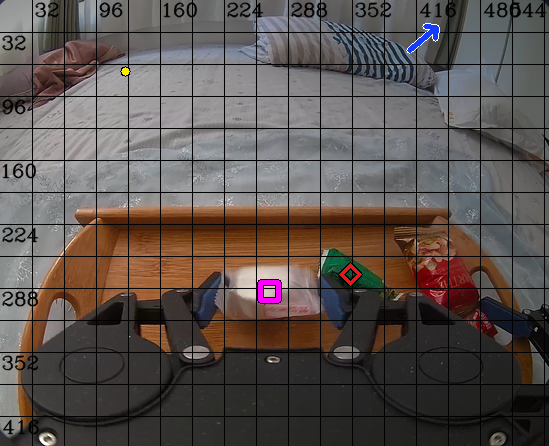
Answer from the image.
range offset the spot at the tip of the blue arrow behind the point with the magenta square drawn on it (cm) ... 92.4
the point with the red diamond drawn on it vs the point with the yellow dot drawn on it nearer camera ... point with the red diamond drawn on it
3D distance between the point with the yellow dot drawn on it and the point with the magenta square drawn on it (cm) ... 90.4
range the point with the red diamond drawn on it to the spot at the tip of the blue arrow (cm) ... 185.6
